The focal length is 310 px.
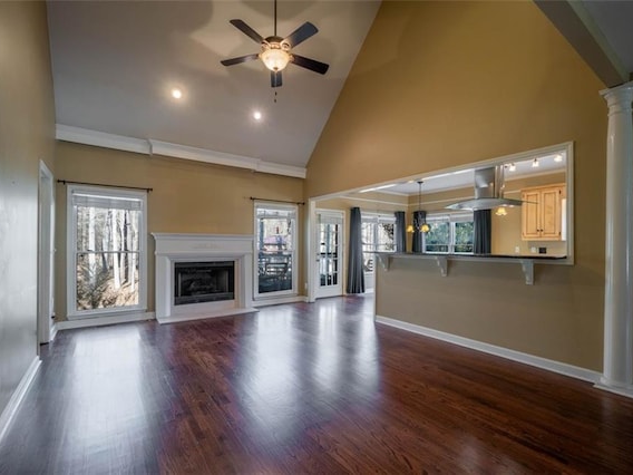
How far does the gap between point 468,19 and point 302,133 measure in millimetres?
3322

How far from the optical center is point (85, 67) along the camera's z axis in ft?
13.6

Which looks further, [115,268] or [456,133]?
[115,268]

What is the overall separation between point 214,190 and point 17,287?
382 centimetres

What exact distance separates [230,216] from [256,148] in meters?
1.46

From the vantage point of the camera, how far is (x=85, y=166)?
16.1ft

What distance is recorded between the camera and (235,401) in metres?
2.60

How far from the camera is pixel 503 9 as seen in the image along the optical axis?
3530 mm

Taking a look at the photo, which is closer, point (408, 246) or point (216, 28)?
point (216, 28)

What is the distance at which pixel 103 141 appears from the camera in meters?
4.98

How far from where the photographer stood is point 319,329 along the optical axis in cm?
486

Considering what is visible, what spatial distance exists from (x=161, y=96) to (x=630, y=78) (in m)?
5.60

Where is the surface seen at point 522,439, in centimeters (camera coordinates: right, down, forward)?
(138, 136, 213)

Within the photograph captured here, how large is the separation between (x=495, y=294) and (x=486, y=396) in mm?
1450

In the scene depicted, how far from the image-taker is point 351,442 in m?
2.09

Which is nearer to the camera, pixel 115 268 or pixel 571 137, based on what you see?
pixel 571 137

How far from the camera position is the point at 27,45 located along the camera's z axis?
2.80 meters

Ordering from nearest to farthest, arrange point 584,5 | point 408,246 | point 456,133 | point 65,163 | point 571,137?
point 584,5, point 571,137, point 456,133, point 65,163, point 408,246

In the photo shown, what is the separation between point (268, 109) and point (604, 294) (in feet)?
17.2

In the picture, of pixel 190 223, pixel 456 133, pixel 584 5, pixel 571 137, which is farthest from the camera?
pixel 190 223

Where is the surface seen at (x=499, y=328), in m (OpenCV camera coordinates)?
(2.18, 1.08, 3.77)

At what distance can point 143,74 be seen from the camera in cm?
445

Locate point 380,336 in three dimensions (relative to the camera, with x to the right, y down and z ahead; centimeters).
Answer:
(91, 141, 449)
